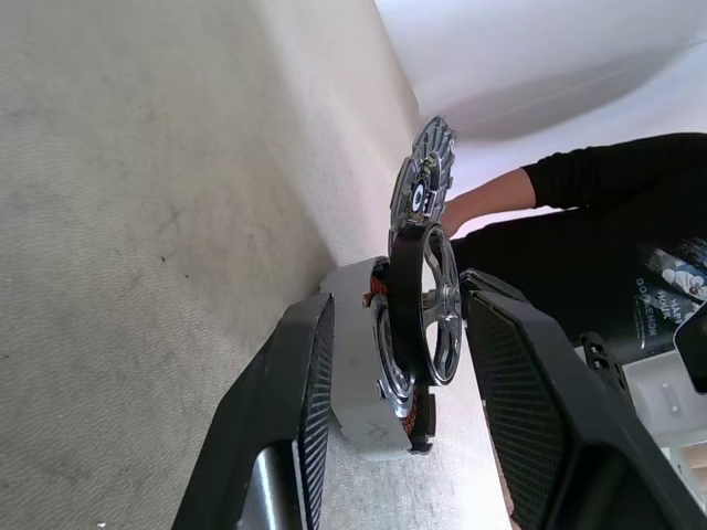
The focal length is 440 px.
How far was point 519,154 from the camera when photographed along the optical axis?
3.003ft

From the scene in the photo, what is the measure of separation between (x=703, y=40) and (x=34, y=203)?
1086 mm

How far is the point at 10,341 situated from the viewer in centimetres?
7.5

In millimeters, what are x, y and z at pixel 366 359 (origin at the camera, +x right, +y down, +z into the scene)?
(5, 35, 163)

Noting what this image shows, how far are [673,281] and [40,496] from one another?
0.819 metres

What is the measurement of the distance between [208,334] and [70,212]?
48 mm

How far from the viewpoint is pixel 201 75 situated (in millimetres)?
158

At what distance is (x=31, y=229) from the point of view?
0.277 ft

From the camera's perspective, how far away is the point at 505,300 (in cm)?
9.4

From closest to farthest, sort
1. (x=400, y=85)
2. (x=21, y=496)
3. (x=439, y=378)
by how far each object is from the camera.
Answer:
(x=21, y=496) < (x=439, y=378) < (x=400, y=85)

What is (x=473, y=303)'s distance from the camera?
0.358 ft

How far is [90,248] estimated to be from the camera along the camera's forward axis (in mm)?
95

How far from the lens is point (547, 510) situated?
6.5cm

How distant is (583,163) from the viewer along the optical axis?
799 millimetres

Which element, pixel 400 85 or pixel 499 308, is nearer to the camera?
pixel 499 308

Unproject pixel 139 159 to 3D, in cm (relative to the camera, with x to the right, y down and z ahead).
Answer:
(-5.8, -2.9, 11.7)

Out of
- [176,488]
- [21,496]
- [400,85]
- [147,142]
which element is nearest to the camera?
[21,496]

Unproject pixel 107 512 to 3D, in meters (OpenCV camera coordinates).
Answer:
(-0.047, 0.047, 0.082)

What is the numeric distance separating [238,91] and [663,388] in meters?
0.223

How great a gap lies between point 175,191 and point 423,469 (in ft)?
0.731

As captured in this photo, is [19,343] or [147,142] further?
[147,142]

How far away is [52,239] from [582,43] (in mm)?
939
